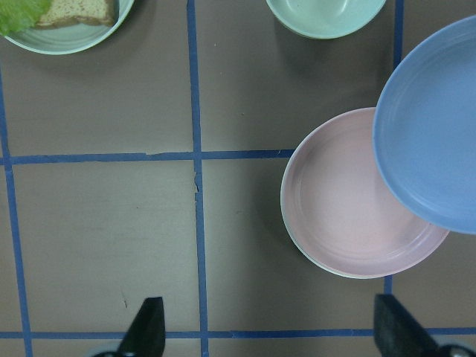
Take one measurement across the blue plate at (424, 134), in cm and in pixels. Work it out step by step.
Real size: about 17.4 cm
Edge pixels: (424, 41), (424, 219)
Size in pixels = 219 - 41 = 178 px
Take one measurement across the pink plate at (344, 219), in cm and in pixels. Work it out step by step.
Real size: about 19.9 cm
Edge pixels: (309, 134), (392, 273)
Size in pixels = sqrt((392 - 309)^2 + (273 - 134)^2) = 162 px
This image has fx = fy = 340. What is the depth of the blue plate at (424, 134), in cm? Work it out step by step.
Depth = focal length * real size / size in pixels = 340 * 17.4 / 178 = 33.2 cm
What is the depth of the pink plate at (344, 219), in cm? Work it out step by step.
Depth = focal length * real size / size in pixels = 340 * 19.9 / 162 = 41.8 cm
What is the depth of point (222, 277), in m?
0.45
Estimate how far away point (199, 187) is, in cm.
43.4
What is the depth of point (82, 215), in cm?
43.9
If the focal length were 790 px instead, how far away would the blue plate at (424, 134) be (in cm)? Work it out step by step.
Depth = focal length * real size / size in pixels = 790 * 17.4 / 178 = 77.2 cm
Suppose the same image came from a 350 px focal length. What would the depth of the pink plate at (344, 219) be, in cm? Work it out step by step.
Depth = focal length * real size / size in pixels = 350 * 19.9 / 162 = 43.0 cm
